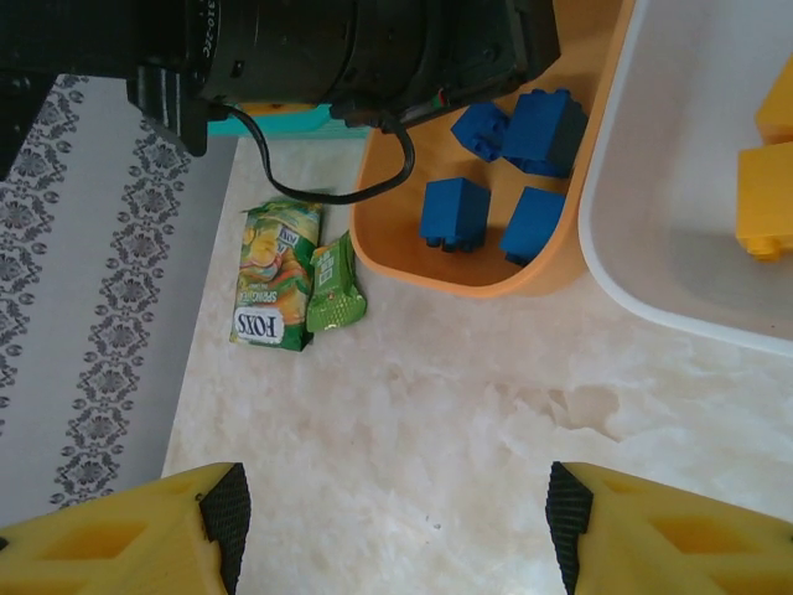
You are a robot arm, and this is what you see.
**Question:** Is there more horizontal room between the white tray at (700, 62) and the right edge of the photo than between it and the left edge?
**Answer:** No.

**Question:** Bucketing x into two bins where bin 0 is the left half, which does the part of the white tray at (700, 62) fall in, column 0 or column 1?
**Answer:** Column 1.

